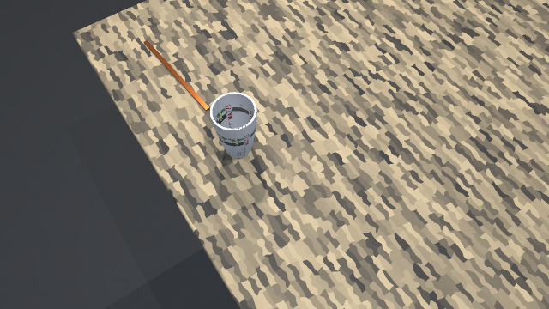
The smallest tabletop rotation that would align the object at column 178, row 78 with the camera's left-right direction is 51 degrees.
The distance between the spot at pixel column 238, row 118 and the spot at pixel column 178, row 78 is 198 mm.
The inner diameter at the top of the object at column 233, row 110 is 74 mm.
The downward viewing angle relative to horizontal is 60 degrees.
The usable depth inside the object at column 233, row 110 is 119 mm.
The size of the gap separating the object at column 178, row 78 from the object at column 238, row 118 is 82 mm.
